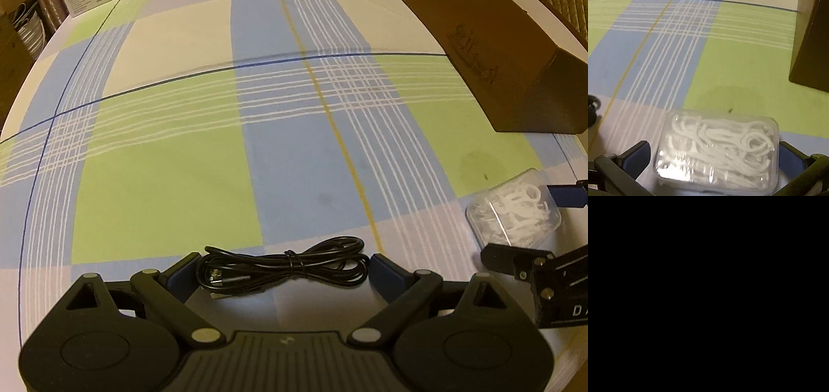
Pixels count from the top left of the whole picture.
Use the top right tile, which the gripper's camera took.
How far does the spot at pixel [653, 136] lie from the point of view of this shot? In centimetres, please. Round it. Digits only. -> 18
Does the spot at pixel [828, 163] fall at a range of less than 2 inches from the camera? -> Nope.
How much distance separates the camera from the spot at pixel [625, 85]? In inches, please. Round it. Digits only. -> 8
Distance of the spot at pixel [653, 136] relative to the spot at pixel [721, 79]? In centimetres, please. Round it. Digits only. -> 8
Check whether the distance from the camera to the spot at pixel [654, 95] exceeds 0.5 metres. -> Nope.
